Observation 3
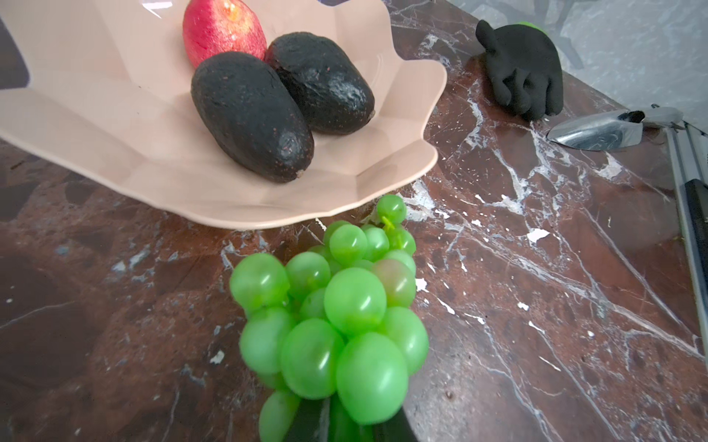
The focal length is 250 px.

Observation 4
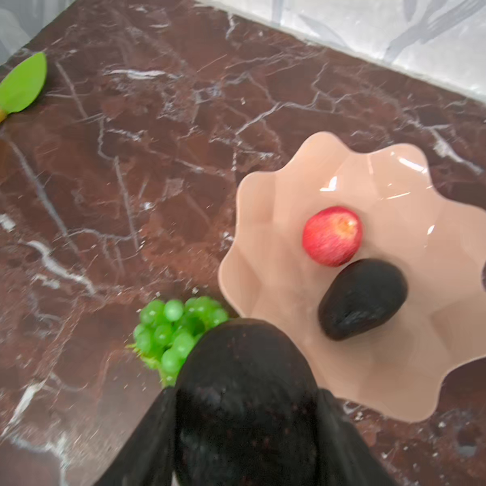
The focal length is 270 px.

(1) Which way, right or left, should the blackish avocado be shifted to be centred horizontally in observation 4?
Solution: left
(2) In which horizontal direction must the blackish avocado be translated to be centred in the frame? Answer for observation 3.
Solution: right
